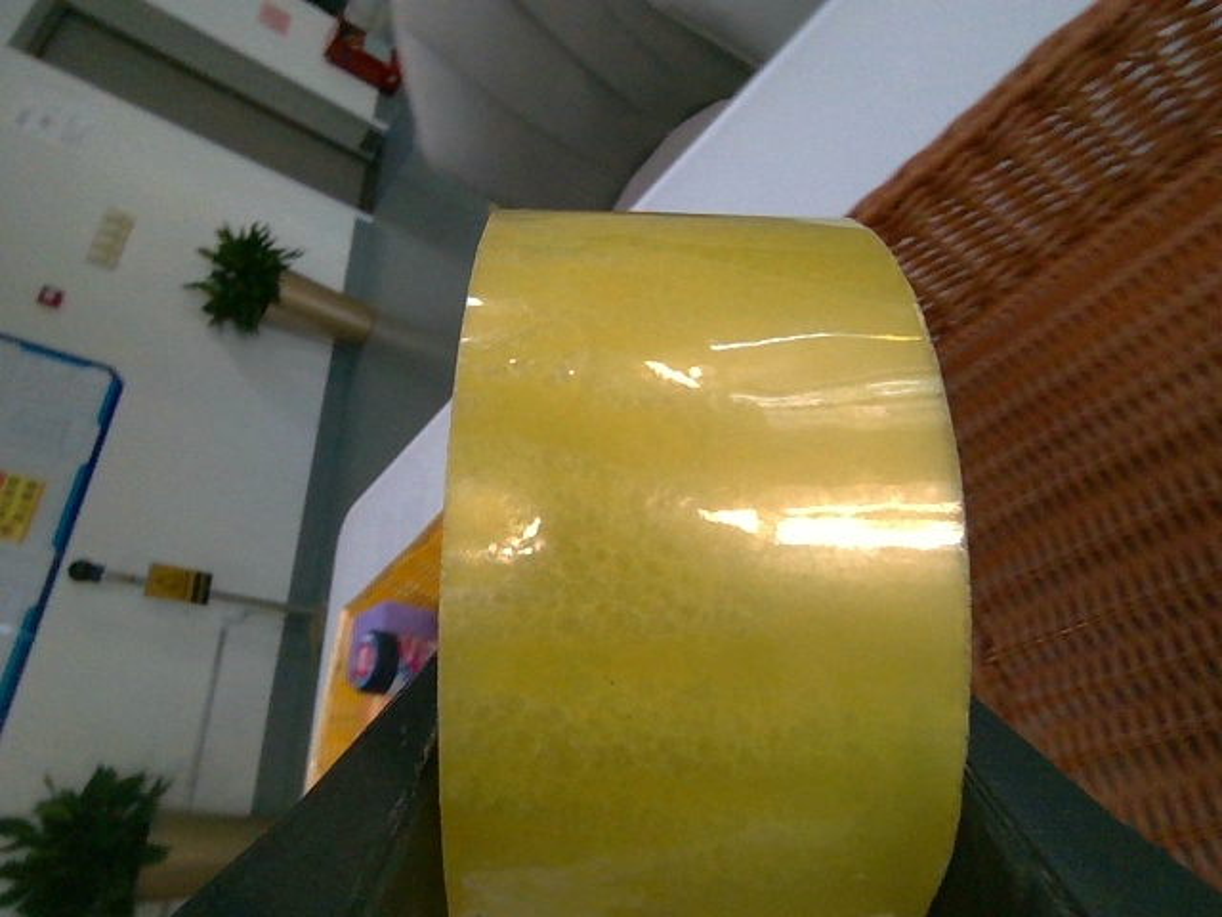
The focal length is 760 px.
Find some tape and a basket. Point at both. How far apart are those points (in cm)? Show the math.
Tape: pixel (705, 575), depth ~ 6.7 cm
Basket: pixel (1089, 383), depth ~ 27.5 cm
Gap across the image ~ 17.1 cm
Depth gap = 27.5 - 6.7 = 20.8 cm
Distance = sqrt(gap across the image**2 + depth gap**2) = sqrt(17.1**2 + 20.8**2) = 26.9 cm
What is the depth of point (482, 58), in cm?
113.4
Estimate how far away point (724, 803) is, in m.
0.068
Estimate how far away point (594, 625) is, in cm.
6.7
